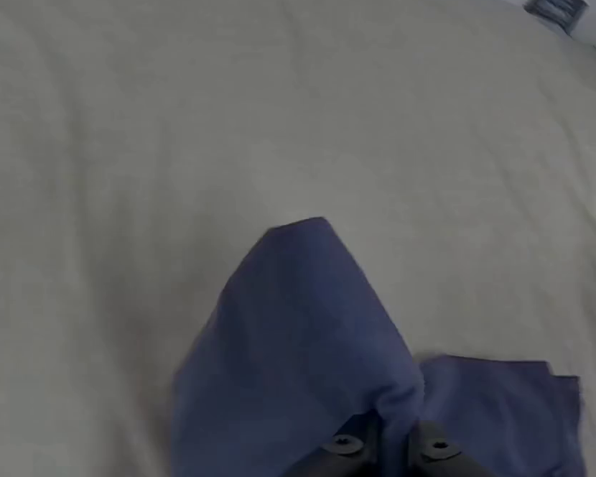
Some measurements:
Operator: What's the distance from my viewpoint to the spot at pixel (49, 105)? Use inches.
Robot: It's roughly 13.0 inches from the lens.
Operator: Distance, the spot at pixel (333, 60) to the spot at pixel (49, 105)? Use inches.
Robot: Approximately 12.6 inches.
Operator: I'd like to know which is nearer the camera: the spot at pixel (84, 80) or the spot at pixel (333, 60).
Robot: The spot at pixel (84, 80).
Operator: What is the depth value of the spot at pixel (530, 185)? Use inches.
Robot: Roughly 17.1 inches.
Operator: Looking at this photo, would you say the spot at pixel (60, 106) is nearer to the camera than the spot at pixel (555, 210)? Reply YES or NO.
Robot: YES
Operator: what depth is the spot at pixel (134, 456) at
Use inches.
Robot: I'd say 8.6 inches.
